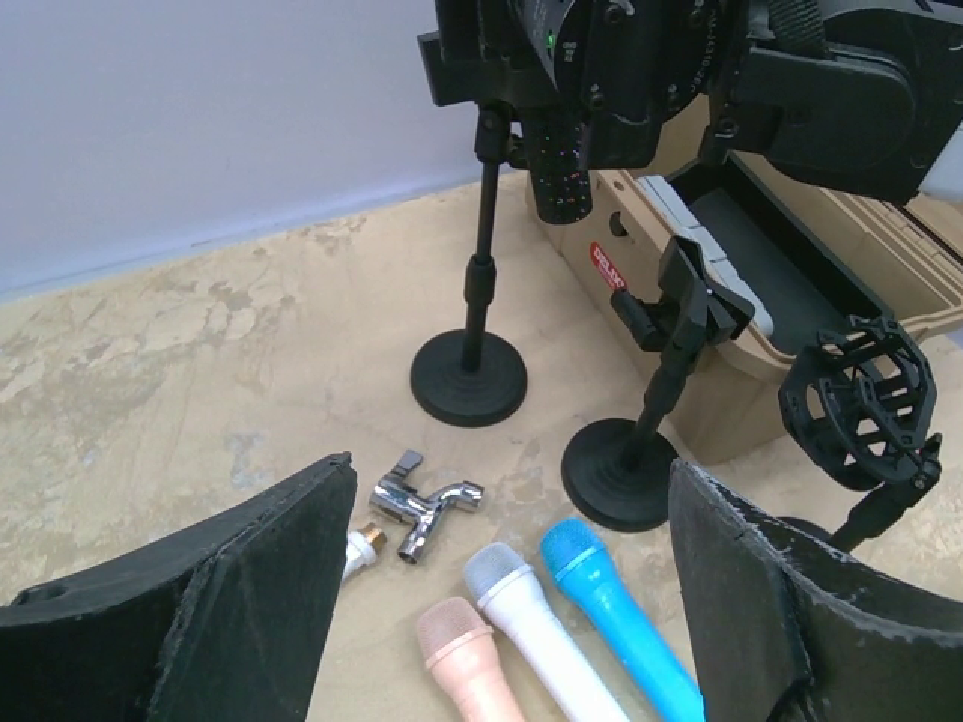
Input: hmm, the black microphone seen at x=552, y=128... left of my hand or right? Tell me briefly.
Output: right
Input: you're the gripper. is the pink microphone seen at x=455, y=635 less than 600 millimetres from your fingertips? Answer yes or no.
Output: Yes.
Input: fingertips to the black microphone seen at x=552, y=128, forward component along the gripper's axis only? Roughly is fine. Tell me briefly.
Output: Still 154 millimetres.
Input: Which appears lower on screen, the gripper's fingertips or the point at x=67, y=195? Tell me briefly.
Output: The gripper's fingertips are lower in the photo.
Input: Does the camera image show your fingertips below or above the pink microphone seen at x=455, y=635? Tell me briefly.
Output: The fingertips appear above the pink microphone seen at x=455, y=635 in the camera image.
